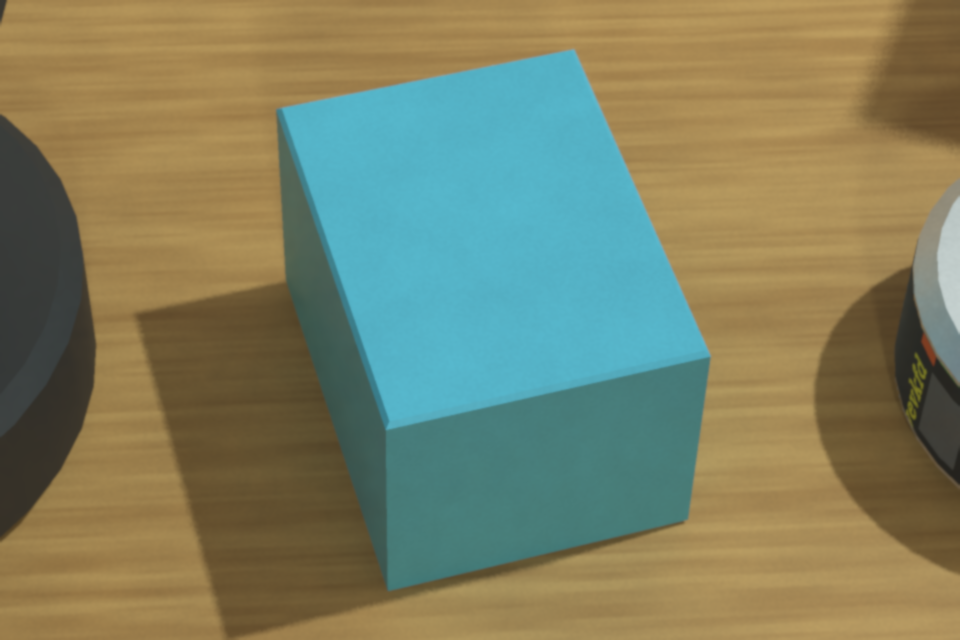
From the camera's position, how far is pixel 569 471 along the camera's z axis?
49.5 cm

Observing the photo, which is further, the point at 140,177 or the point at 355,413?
the point at 140,177

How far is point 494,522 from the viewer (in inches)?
19.70

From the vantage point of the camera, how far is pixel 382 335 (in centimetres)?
48.0

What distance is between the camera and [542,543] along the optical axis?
1.675ft

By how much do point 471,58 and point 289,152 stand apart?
97 millimetres

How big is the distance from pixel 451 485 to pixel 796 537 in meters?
0.074

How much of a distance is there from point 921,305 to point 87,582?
0.547ft

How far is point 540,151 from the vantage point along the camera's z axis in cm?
50.9

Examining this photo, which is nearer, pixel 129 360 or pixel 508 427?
pixel 508 427

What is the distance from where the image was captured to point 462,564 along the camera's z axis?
508mm

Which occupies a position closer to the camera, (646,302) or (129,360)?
(646,302)

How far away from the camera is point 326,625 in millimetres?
504

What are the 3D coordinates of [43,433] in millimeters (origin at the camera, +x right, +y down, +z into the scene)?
(-82, 21, 506)

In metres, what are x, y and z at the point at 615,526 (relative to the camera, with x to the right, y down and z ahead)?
(0.026, 0.039, 0.514)

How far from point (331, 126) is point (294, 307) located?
0.176 feet

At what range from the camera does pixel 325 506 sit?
1.709ft
